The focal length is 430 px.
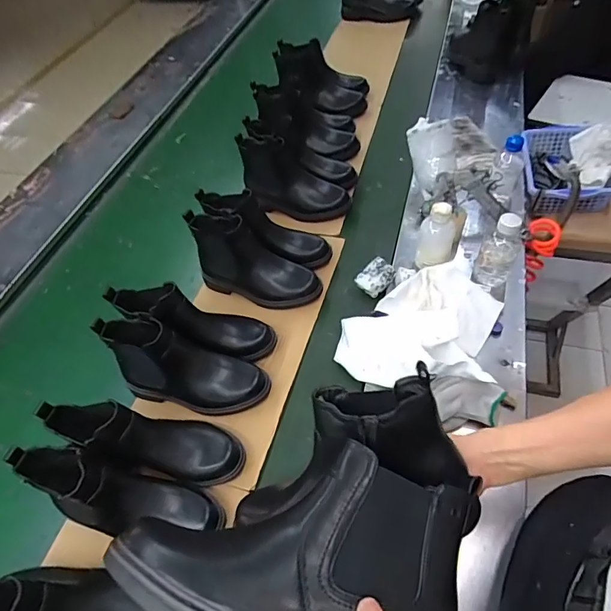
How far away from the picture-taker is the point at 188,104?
1.349 m

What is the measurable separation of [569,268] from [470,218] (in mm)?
531

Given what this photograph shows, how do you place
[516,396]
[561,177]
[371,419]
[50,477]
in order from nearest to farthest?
[371,419] < [50,477] < [516,396] < [561,177]

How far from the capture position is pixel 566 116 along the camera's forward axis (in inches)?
52.36

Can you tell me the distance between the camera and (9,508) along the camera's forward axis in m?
0.647

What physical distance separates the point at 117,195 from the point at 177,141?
26.9cm

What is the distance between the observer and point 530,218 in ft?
2.990

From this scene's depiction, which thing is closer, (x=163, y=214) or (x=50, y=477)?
(x=50, y=477)

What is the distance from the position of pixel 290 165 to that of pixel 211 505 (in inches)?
26.53

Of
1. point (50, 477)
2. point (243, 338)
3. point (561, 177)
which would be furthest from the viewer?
point (561, 177)

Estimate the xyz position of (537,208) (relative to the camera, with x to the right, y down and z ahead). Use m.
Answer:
(0.484, -0.202, 0.901)

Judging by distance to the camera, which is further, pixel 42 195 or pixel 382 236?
pixel 42 195

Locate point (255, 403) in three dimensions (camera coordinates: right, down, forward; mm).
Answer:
(-78, 154, 680)

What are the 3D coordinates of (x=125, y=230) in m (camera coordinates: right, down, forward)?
(-0.426, -0.179, 1.025)

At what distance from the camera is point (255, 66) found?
49.36 inches

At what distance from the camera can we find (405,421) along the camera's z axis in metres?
0.372

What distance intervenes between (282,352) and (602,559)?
0.519 meters

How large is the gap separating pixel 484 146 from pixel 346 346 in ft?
1.971

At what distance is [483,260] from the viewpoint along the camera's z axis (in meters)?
0.732

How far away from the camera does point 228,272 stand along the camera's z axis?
2.600 feet

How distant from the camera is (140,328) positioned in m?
0.660

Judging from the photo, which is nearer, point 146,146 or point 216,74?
point 146,146

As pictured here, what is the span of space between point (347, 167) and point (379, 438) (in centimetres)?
75.6
